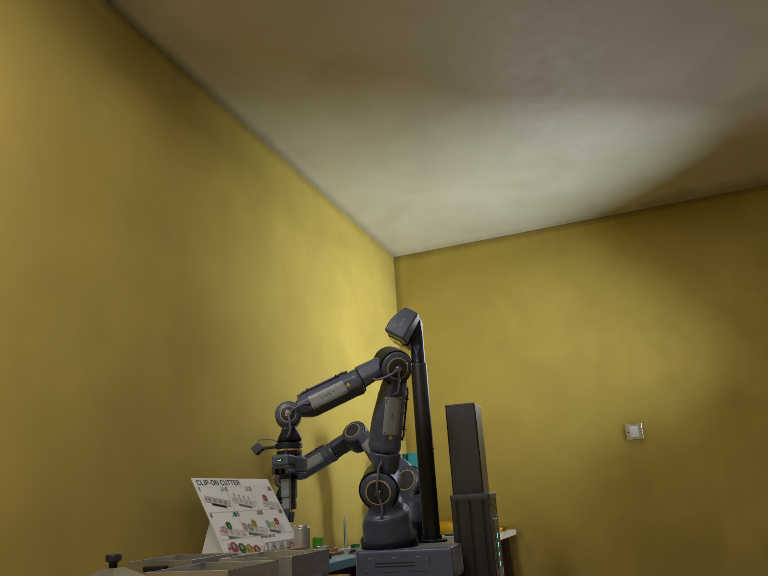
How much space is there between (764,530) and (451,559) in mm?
2294

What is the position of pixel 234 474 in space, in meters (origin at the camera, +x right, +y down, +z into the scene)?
(-0.517, 0.645, 2.251)

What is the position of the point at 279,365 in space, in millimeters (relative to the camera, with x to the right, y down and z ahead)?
(-428, 318, 2667)

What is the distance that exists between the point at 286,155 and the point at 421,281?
1.499m

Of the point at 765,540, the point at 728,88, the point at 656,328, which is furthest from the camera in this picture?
the point at 656,328

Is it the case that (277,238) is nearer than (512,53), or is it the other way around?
(512,53)

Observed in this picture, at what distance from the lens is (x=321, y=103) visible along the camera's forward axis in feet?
8.596

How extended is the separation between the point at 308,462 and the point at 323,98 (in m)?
1.410

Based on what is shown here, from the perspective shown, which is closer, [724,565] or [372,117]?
[372,117]

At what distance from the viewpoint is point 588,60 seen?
8.066 feet

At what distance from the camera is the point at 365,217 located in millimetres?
3691

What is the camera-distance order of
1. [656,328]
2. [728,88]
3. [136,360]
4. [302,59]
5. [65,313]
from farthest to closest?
[656,328] → [728,88] → [302,59] → [136,360] → [65,313]

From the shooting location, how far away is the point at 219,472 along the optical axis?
2.174 m

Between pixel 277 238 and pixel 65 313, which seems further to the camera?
pixel 277 238

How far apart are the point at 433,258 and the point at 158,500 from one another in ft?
8.682

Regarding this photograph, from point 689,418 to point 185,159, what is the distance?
9.205 ft

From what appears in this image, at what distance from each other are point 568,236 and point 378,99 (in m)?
1.786

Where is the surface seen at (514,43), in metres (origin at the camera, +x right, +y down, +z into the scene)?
(0.469, -0.879, 2.341)

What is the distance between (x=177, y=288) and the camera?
6.981 ft

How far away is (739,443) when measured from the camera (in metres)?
3.306

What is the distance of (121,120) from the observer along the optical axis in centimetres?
200.8

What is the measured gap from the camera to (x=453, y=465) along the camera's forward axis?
74.99 inches

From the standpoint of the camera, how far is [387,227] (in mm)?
3844
